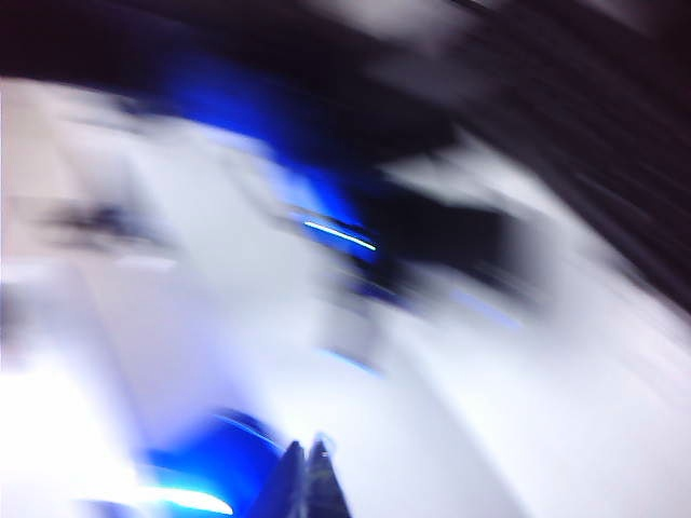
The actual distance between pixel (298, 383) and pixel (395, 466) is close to 4.2 inches.
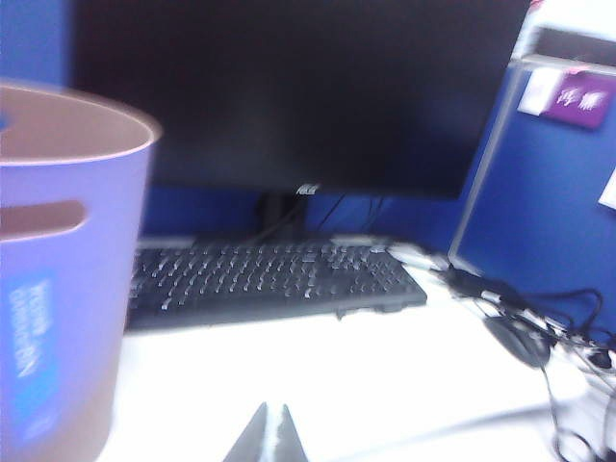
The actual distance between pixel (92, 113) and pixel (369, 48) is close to 15.0 inches.
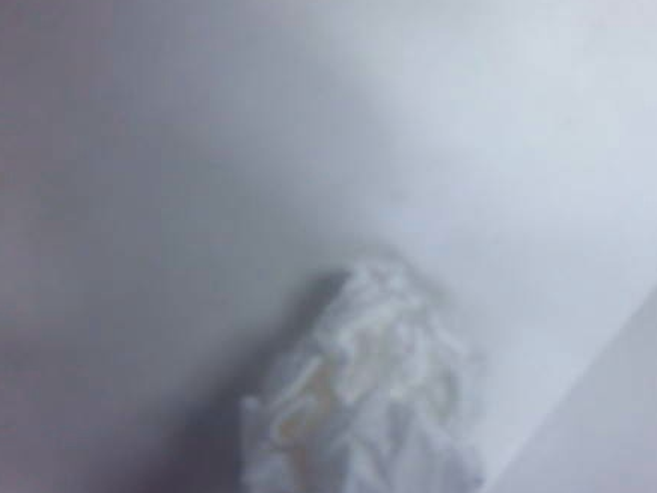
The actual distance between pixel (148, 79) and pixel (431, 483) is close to 3.0 inches.
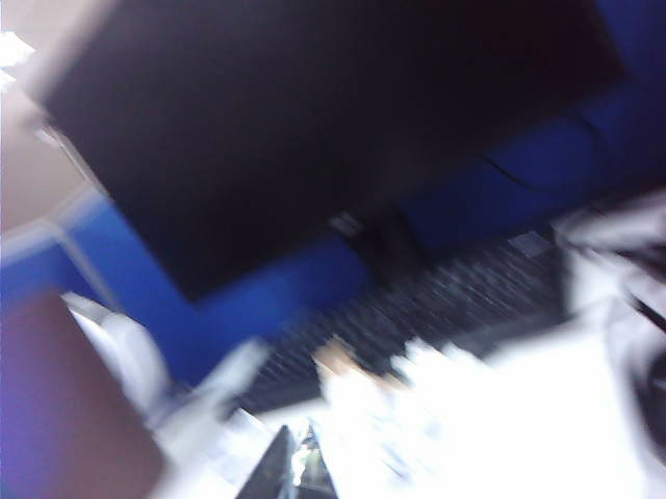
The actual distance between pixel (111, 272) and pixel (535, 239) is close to 33.5 inches.
